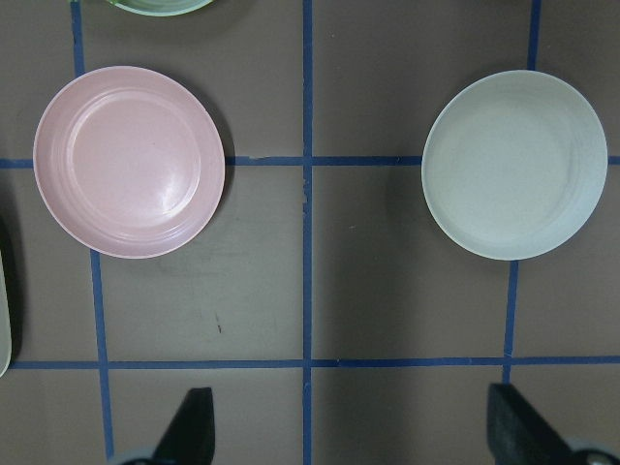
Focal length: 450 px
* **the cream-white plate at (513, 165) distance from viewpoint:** 50 cm
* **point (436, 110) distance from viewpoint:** 49 cm
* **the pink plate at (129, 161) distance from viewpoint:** 49 cm
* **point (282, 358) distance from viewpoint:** 54 cm
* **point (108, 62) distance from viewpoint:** 48 cm
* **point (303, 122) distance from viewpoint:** 49 cm
